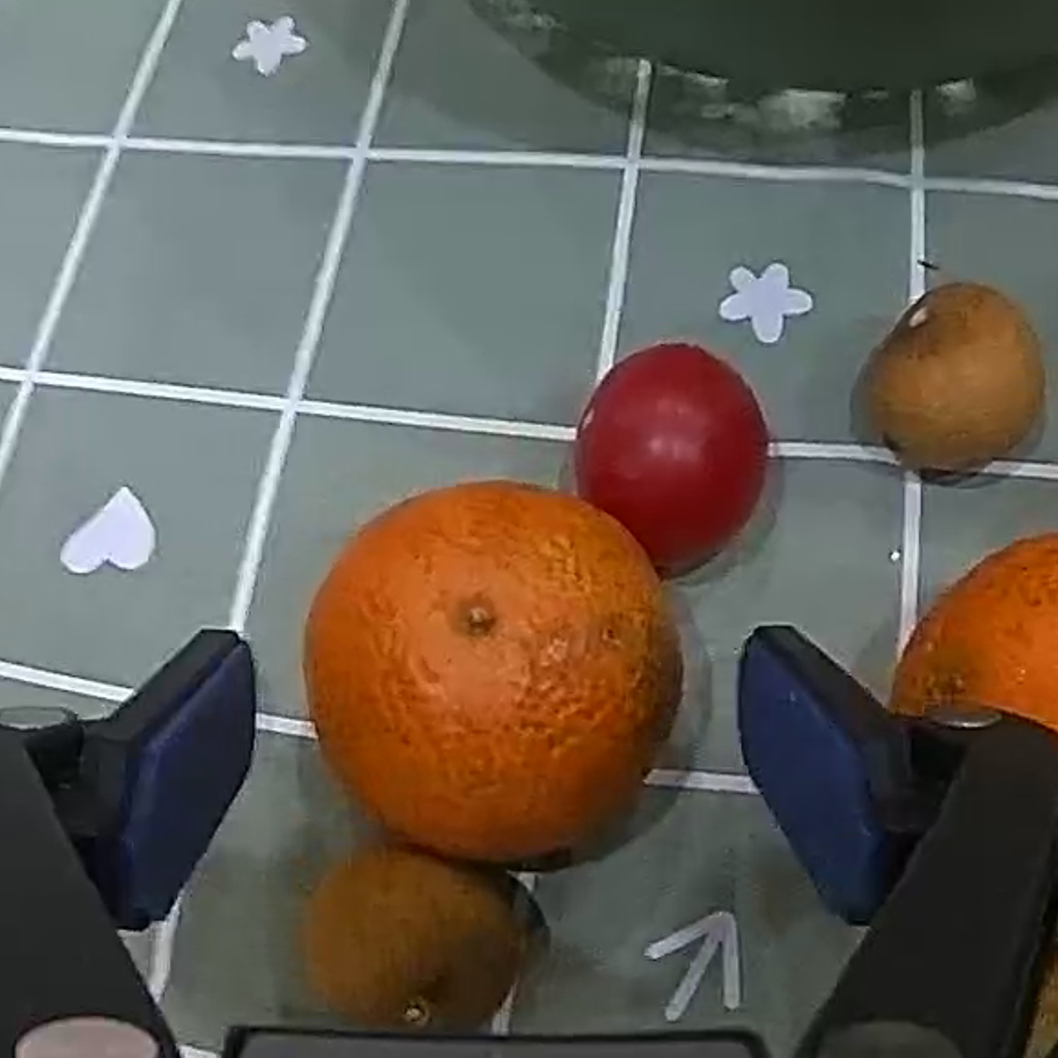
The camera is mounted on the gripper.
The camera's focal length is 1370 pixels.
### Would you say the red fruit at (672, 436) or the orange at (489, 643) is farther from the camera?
The red fruit is the more distant one.

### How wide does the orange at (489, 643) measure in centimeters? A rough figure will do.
Just about 4 centimetres.

